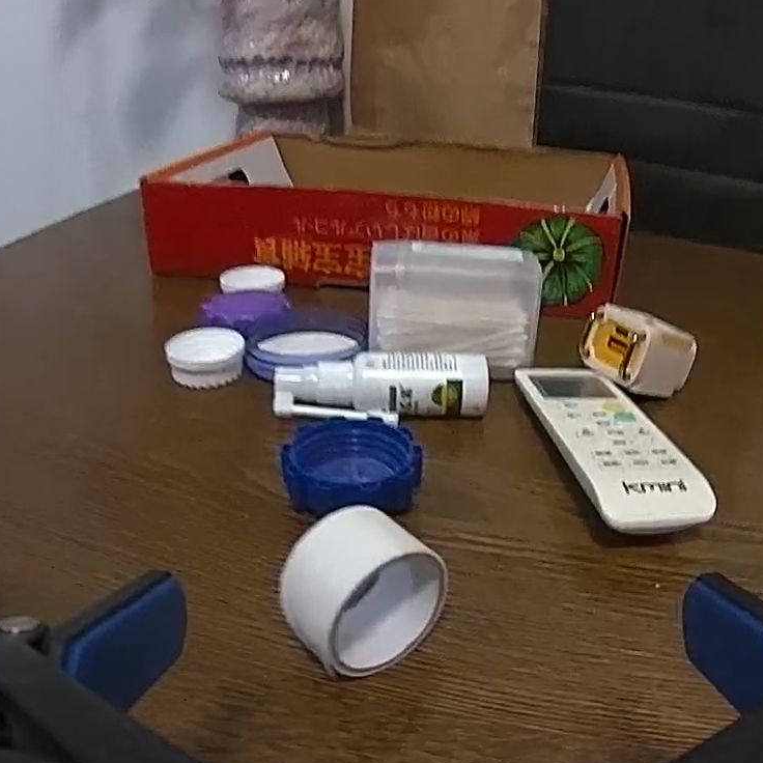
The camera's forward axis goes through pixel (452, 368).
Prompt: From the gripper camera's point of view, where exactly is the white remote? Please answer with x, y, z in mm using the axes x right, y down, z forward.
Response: 74, 32, 279

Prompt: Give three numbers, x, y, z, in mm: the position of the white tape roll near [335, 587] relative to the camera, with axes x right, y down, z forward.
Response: -29, 52, 203

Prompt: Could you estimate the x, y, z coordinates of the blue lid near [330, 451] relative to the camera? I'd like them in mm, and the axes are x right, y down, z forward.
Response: -45, 22, 309

